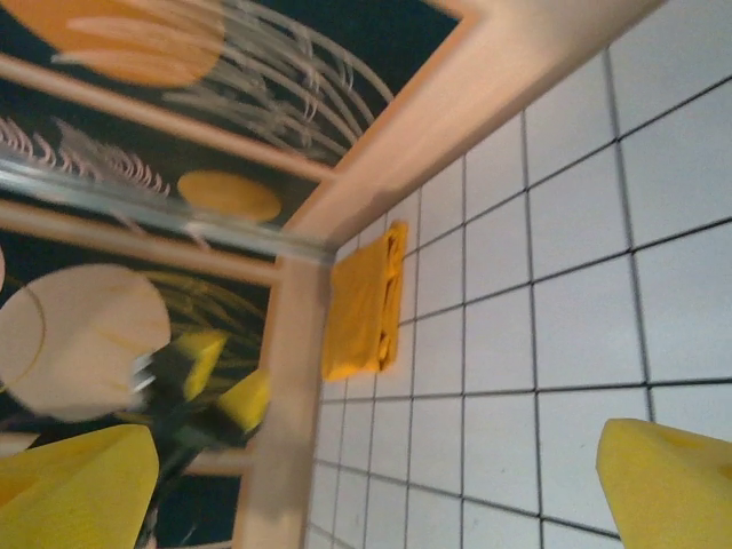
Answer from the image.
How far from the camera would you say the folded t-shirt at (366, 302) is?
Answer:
approx. 26 in
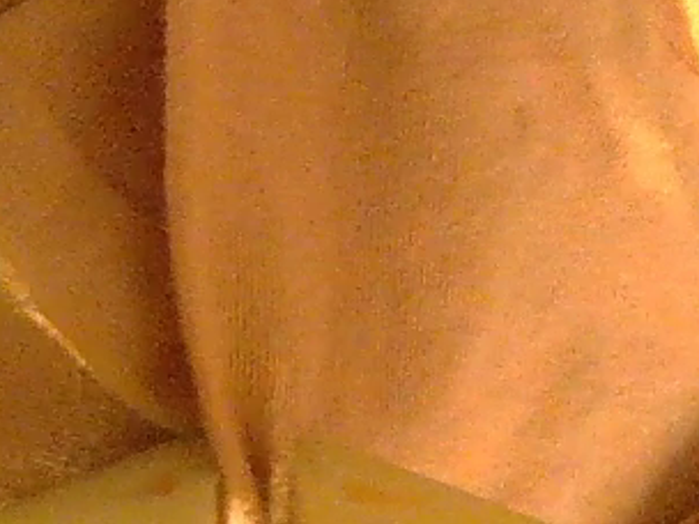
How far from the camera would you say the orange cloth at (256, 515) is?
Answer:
approx. 3 in
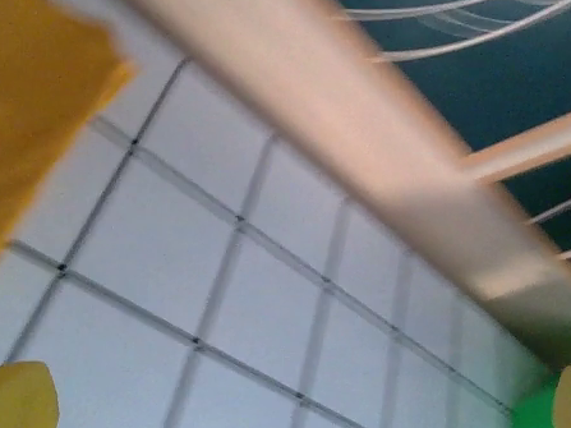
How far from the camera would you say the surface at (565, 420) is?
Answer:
approx. 4 in
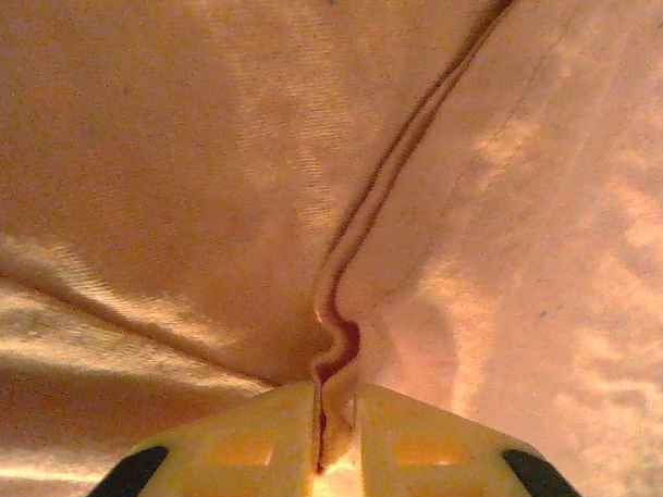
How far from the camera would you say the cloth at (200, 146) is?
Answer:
approx. 3 in
